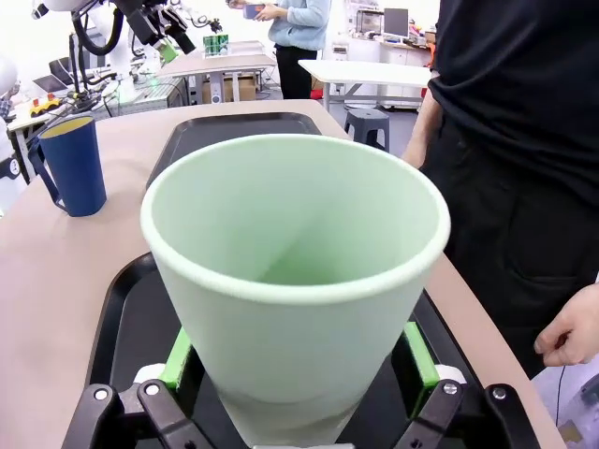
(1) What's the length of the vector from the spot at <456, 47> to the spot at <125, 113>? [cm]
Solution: roughly 160.2 cm
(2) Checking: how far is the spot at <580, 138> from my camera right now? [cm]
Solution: roughly 23.0 cm
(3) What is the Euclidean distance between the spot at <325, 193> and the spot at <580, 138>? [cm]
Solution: roughly 28.9 cm
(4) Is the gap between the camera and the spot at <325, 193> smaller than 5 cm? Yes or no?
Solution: no
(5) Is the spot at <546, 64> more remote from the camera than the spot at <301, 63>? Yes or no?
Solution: no
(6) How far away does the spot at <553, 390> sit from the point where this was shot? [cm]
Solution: roughly 100.1 cm
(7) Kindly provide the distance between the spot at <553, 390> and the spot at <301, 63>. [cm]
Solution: roughly 183.5 cm
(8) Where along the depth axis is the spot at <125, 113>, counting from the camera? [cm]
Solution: roughly 147.0 cm
